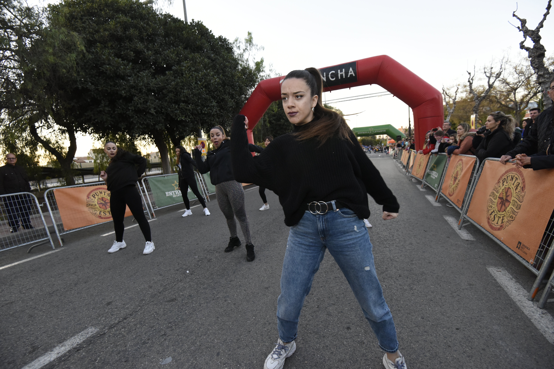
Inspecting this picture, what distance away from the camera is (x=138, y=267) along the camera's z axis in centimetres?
395

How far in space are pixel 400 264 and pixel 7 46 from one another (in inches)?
426

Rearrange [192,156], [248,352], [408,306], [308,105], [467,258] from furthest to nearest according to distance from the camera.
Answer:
[192,156]
[467,258]
[408,306]
[248,352]
[308,105]

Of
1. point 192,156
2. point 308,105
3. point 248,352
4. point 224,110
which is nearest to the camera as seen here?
point 308,105

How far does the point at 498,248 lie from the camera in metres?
3.70

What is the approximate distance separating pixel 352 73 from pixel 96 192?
11099mm

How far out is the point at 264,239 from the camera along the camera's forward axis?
4.67 meters

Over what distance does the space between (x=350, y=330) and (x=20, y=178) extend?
8.95 metres

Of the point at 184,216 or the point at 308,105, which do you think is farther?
the point at 184,216

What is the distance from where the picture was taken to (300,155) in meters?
1.55

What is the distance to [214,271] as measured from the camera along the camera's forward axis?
3564 millimetres

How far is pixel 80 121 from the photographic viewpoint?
1239 centimetres

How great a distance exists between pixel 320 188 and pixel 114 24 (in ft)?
47.5

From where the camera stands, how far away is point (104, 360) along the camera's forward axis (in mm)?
2092

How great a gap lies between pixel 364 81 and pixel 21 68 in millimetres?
12465

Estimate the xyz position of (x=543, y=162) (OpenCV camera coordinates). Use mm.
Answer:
(2714, -223, 2826)

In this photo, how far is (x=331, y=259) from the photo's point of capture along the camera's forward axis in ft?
11.8

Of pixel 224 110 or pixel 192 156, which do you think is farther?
pixel 224 110

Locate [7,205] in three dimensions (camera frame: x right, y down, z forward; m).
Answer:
(-5.26, 0.41, 5.41)

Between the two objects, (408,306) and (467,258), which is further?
(467,258)

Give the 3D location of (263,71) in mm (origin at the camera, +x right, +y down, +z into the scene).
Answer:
(-1076, -8722, 21391)

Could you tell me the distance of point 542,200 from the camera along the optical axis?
283 cm

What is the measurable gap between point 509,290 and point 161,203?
8.17 metres
